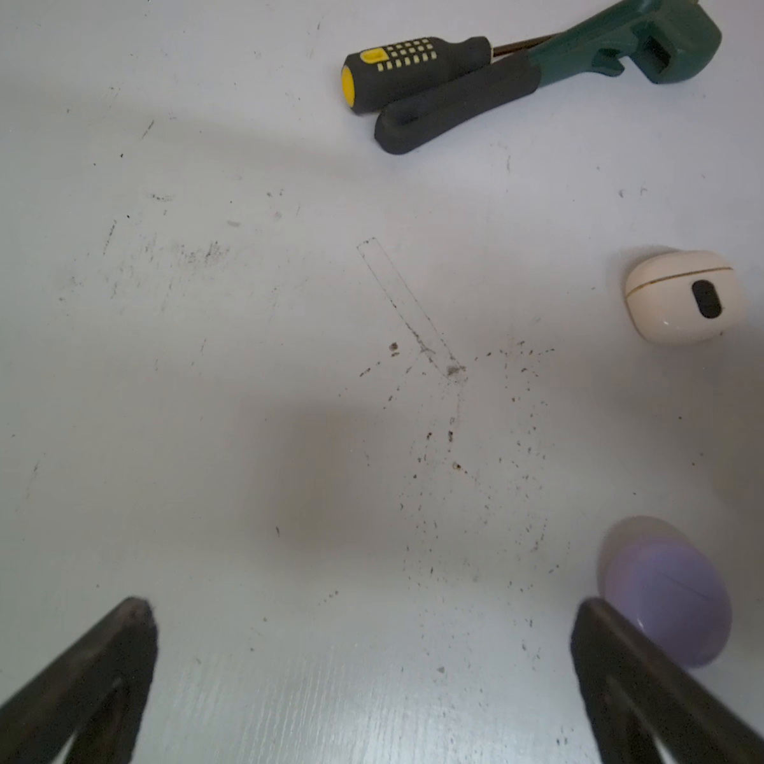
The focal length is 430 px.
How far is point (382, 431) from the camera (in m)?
0.21
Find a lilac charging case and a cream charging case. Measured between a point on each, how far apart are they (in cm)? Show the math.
Lilac charging case: pixel (666, 587), depth ≈ 19.3 cm
Cream charging case: pixel (682, 288), depth ≈ 20.9 cm
Difference in the image plane ≈ 13.2 cm
Depth difference = 20.9 − 19.3 = 1.6 cm
Total distance = √(difference in the image plane² + depth difference²) = √(13.2² + 1.6²) = 13.3 cm
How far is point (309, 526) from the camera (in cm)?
19.5
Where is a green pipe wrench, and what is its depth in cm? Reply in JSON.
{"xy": [657, 33], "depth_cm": 25.9}
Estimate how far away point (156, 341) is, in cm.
21.5
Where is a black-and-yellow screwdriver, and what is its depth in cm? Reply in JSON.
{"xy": [386, 72], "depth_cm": 23.2}
